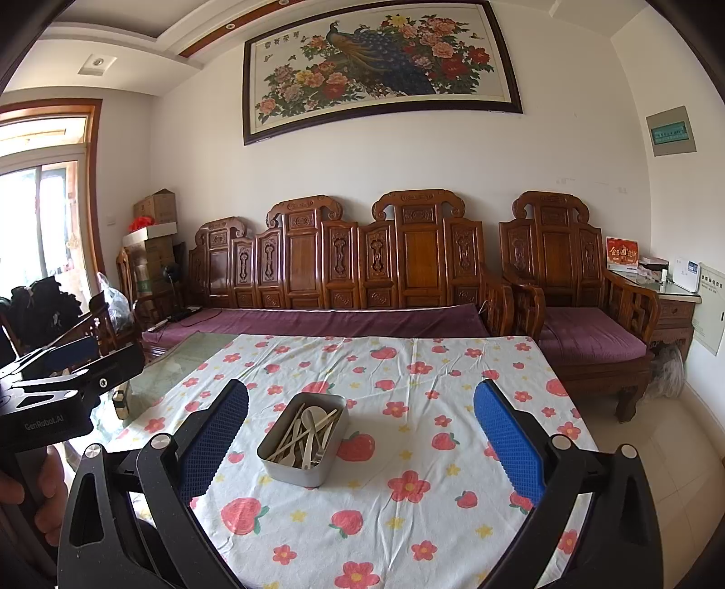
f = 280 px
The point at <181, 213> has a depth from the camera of 1.919 m.
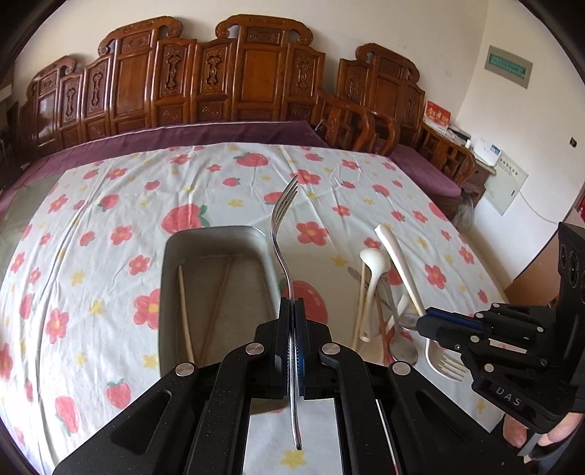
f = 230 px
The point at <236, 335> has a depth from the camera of 0.233 m.
